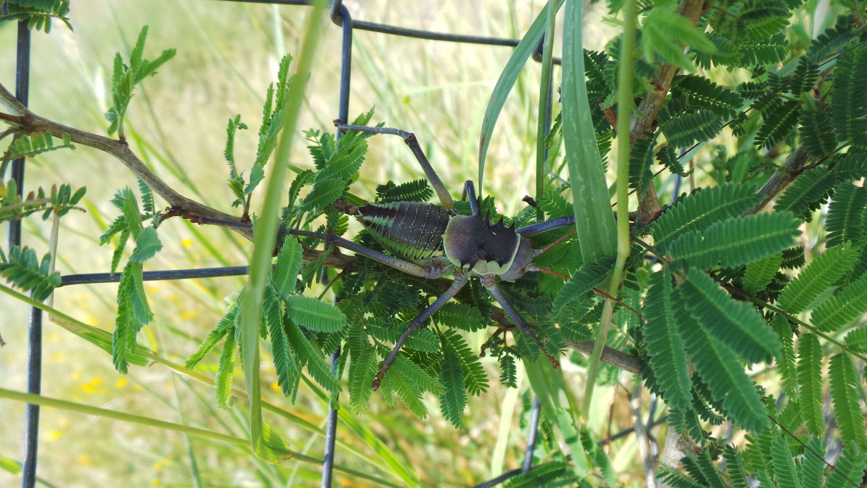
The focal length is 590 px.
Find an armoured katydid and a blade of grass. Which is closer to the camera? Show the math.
Armoured katydid: pixel (441, 246), depth ≈ 14.1 cm
Blade of grass: pixel (370, 439), depth ≈ 18.6 cm
Comparison: 14.1 < 18.6
Closer to the camera: armoured katydid
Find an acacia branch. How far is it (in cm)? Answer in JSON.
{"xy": [496, 312], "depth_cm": 14.3}
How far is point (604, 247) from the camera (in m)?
0.103
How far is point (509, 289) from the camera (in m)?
0.139
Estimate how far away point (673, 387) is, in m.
0.097
